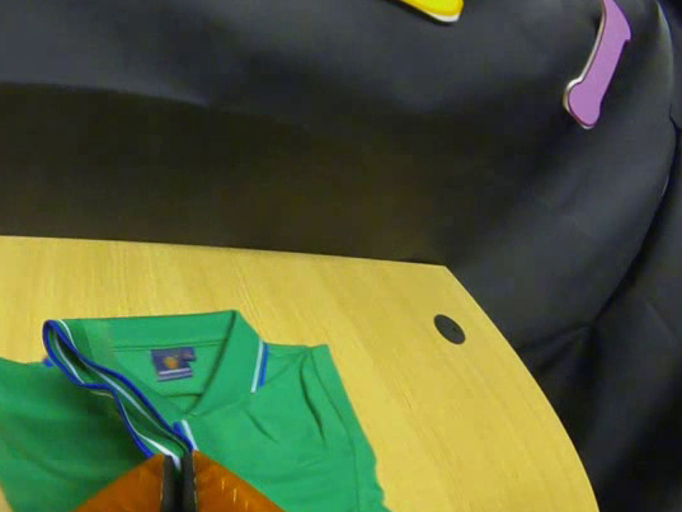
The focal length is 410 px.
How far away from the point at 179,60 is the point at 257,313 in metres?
0.248

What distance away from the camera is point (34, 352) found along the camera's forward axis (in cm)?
20.7

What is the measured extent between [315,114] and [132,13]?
0.571ft

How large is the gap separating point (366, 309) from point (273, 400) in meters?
0.190

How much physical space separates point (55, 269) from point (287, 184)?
229 millimetres

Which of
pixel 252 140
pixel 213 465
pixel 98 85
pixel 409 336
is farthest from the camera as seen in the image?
pixel 409 336

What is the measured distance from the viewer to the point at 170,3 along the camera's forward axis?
21.5 centimetres

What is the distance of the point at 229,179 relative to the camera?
0.344 meters

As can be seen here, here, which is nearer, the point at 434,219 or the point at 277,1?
the point at 277,1

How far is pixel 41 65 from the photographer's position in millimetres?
191

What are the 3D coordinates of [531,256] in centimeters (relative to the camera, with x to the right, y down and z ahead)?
(28.5, -0.7, 55.1)

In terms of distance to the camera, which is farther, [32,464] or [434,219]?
[434,219]

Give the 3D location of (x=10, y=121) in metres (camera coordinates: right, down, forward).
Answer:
(-0.220, -0.121, 0.204)

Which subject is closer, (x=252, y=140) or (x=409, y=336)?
(x=252, y=140)

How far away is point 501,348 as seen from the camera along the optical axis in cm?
53.8

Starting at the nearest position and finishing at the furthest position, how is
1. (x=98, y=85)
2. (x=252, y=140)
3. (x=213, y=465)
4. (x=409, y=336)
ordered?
(x=213, y=465) < (x=98, y=85) < (x=252, y=140) < (x=409, y=336)

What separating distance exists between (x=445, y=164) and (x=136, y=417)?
0.409 metres

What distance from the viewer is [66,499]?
0.458 feet

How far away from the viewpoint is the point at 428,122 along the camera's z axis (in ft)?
1.281

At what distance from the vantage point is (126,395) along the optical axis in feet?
0.469

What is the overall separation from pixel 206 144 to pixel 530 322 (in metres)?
0.595

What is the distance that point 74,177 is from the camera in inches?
10.45

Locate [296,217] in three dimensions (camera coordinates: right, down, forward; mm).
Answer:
(-45, -44, 419)
